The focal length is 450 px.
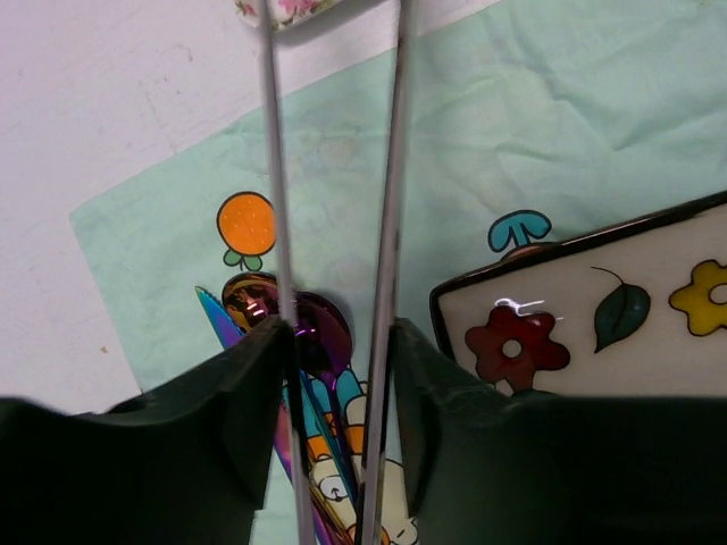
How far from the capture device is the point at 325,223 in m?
0.218

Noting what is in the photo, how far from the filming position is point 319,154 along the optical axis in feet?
0.697

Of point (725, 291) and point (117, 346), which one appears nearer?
point (725, 291)

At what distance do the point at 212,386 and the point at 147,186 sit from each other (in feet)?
0.624

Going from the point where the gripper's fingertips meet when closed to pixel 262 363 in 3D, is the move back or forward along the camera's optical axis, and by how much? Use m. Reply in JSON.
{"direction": "back", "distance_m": 0.034}

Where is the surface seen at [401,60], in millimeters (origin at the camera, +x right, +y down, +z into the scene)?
(20, -94, 193)

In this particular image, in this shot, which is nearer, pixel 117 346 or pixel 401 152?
pixel 401 152

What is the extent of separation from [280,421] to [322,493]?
0.048 m

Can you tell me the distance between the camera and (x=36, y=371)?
11.54 inches

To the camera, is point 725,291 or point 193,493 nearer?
point 193,493

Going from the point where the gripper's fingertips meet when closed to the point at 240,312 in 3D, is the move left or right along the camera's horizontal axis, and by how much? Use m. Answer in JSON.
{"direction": "left", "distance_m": 0.049}

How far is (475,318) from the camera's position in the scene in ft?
0.633

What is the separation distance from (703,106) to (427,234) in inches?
4.57

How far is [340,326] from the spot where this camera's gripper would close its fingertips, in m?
0.064

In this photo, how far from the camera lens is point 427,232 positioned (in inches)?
8.10

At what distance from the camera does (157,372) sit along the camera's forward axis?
0.870 ft

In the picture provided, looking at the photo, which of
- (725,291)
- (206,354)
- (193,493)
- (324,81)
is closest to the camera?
(193,493)

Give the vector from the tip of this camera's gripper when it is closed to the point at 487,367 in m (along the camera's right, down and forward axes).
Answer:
(0.064, 0.023, 0.048)

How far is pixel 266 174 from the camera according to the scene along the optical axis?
0.222m

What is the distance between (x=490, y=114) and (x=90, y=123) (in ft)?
0.695

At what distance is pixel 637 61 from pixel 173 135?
21.4 centimetres

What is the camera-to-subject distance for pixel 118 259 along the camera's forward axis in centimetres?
25.6

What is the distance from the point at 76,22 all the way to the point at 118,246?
0.120 metres

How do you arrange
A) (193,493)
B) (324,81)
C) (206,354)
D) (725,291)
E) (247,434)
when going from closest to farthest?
(193,493), (247,434), (725,291), (324,81), (206,354)

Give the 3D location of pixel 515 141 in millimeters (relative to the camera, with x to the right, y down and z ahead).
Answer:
(68, -58, 189)

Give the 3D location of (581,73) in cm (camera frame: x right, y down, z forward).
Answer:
(9.1, -8.2, 17.7)

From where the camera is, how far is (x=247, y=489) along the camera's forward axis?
0.332 feet
